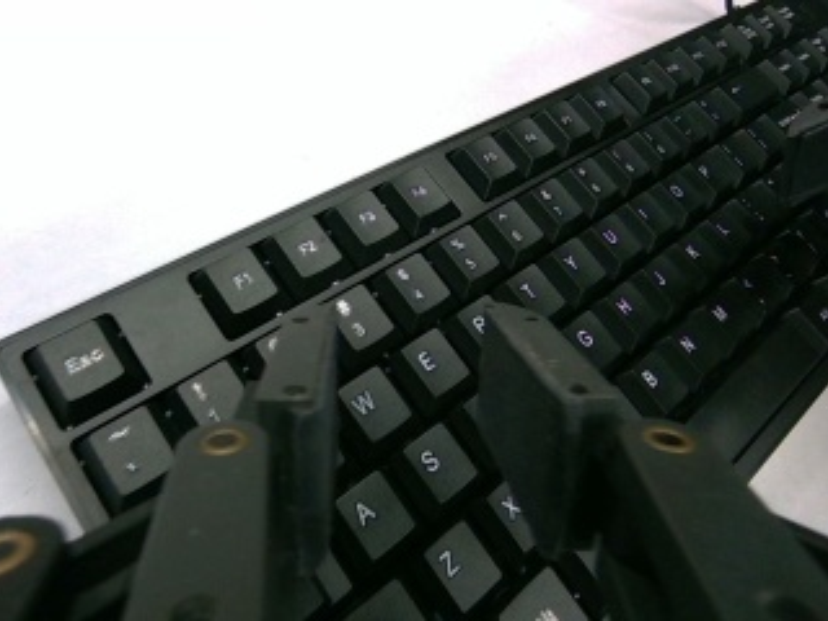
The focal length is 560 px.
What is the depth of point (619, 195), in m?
0.178
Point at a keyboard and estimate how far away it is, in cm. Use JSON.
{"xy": [591, 213], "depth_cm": 17.1}
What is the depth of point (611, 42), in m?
0.254
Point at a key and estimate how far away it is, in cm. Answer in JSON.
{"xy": [84, 368], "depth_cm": 11.4}
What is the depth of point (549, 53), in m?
0.238
